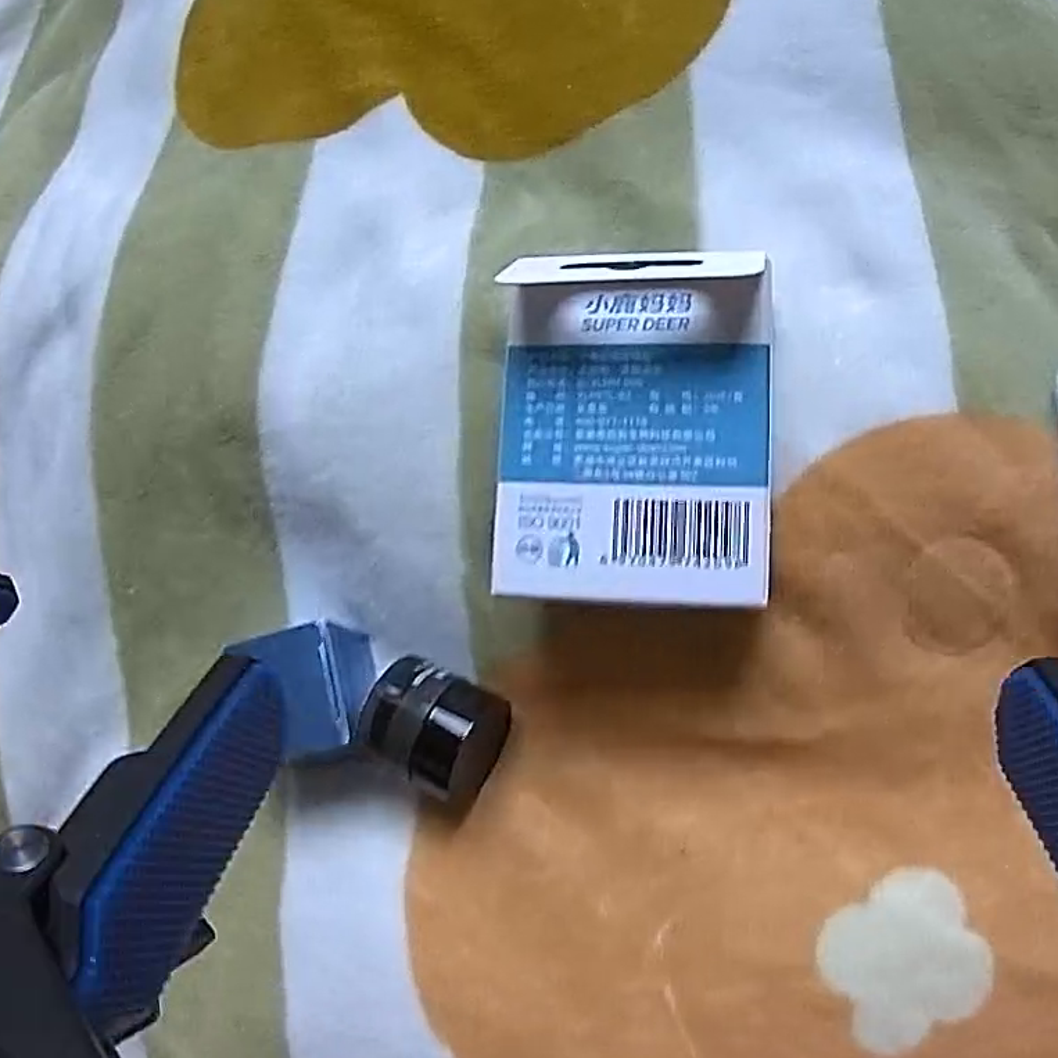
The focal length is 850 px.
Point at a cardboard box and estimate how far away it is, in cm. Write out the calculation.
Location: (637, 365)
Endpoints: (630, 602), (635, 254)
Span in the image = √((635 - 630)² + (602 - 254)²) = 348 px
True span ≈ 8.3 cm
Depth = focal length × true span / span in the image = 850 × 8.3 / 348 = 20.3 cm
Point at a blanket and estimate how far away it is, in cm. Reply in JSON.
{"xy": [1053, 33], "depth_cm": 23.7}
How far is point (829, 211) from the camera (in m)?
0.236
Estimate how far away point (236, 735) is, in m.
0.094
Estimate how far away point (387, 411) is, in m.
0.243
